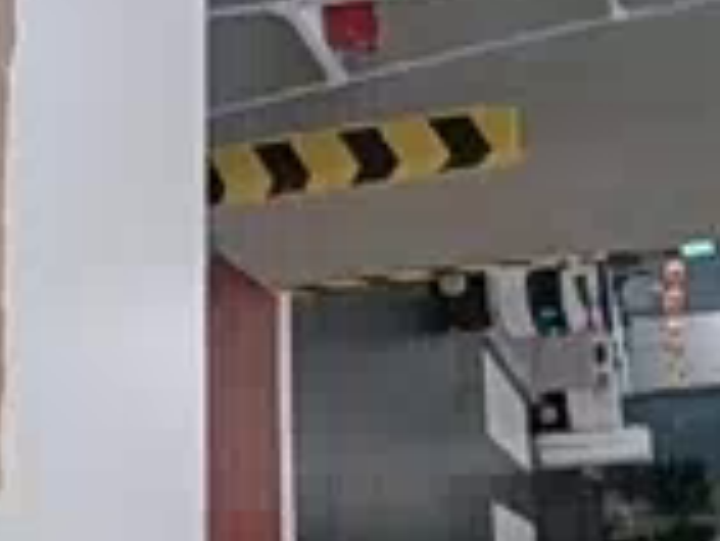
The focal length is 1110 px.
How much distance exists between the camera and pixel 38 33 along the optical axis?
1.450ft

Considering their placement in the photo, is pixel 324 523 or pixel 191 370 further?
pixel 324 523

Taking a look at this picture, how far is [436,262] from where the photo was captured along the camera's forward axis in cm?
288.1

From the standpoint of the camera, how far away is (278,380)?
3.177 meters

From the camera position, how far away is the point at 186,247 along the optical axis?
1.801ft

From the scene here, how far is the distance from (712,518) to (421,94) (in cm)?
1303.2

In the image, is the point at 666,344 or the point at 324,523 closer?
the point at 324,523

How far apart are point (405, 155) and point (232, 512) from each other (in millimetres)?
1031

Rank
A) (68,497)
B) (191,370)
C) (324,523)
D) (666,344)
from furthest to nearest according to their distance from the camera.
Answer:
(666,344), (324,523), (191,370), (68,497)

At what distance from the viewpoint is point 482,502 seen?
6.255m

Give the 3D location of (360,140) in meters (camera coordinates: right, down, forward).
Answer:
(-0.004, -0.260, 2.302)

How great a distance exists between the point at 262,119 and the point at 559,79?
60.6cm

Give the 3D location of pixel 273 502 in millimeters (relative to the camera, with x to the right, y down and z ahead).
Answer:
(-244, 645, 3014)

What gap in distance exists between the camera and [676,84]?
213.4cm

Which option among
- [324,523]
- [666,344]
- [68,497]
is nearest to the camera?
[68,497]

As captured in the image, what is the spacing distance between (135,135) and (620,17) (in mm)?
1665

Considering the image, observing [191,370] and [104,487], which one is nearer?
[104,487]

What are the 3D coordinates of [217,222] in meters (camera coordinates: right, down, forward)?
(-0.332, -0.106, 2.563)

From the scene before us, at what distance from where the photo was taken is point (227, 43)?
7.941 feet

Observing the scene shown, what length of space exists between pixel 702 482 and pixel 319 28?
13.234 m

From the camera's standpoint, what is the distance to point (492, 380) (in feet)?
23.763

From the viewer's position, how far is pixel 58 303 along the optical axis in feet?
1.414

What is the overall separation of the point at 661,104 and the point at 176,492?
5.922 feet
